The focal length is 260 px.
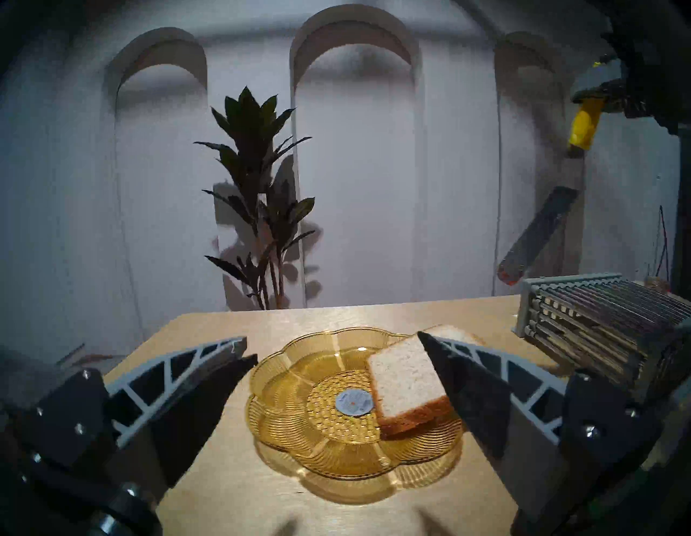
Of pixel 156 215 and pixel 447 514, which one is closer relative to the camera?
pixel 447 514

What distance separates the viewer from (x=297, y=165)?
1.625 metres

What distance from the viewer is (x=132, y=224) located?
166.5 centimetres

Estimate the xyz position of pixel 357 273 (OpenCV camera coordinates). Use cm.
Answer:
(12.1, 5.4, 184.6)

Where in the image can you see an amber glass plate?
[299,374]

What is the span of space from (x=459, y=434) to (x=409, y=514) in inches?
2.69

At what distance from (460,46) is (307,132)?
1110 millimetres

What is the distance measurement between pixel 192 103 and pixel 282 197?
928mm

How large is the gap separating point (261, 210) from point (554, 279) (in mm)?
1302

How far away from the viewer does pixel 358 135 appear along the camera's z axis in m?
1.655

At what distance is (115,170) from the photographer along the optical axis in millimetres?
1569

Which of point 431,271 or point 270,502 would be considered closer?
point 270,502

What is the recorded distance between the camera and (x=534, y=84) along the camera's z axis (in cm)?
162.3

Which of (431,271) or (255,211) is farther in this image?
(431,271)

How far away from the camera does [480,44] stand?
138.6 cm

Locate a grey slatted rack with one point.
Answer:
[598,322]

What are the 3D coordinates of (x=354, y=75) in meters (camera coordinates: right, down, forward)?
(0.091, -1.221, 1.573)

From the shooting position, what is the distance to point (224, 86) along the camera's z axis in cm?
136.8

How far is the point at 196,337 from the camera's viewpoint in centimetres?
42.0
